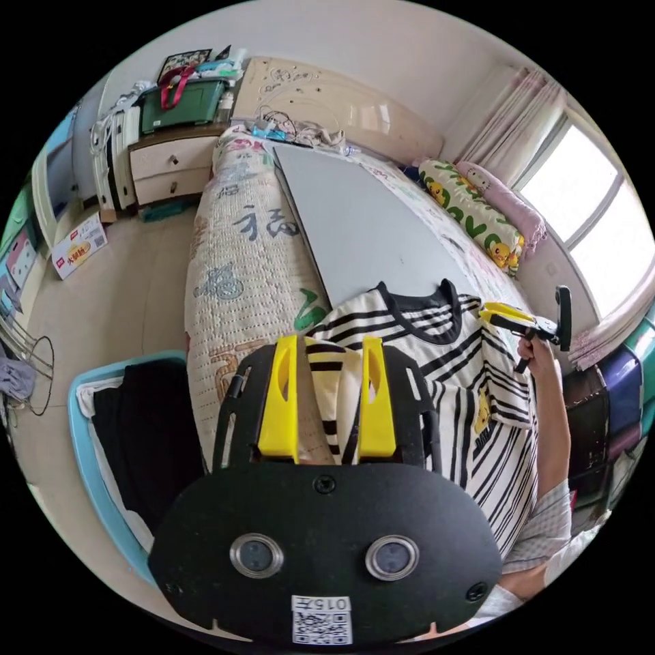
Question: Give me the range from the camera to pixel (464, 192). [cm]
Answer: 126.9 centimeters.

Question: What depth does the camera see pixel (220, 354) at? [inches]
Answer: 10.1 inches.

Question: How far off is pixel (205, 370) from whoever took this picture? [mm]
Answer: 245 millimeters.

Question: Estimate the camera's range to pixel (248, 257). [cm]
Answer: 34.8 centimeters.

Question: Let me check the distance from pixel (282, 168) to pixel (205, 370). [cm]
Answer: 80.2 centimeters.

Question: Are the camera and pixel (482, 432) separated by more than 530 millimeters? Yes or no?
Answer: No.

